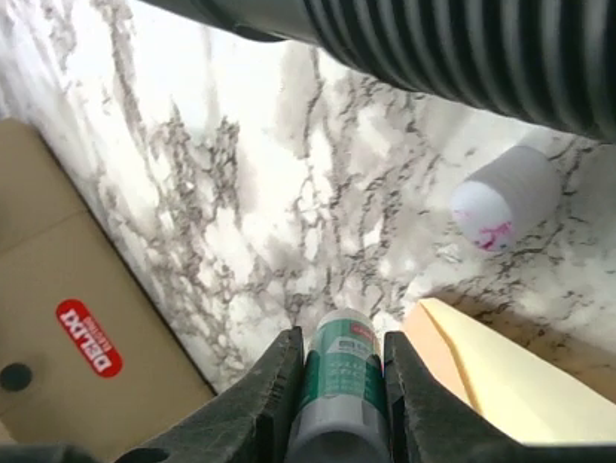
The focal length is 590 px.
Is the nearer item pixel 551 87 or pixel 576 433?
pixel 551 87

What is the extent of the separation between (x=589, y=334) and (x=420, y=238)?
0.064m

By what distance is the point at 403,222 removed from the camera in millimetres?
200

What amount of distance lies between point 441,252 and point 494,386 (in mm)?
53

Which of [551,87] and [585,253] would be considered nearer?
[551,87]

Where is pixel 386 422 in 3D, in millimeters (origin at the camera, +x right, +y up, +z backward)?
(15, -38, -112)

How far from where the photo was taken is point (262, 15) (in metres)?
0.117

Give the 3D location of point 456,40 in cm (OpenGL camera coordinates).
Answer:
(2.0, 2.5, -7.7)

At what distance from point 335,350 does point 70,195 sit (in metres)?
0.493

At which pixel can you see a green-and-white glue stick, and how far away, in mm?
(337, 423), 104 mm

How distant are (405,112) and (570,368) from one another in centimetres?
9.3

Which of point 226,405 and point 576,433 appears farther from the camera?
point 576,433

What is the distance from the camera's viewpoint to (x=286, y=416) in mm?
109

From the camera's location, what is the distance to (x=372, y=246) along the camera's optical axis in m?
0.224

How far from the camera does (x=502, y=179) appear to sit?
133 mm

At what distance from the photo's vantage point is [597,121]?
0.229ft

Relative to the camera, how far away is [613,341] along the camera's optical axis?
0.493 ft

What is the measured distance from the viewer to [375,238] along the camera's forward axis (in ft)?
0.718
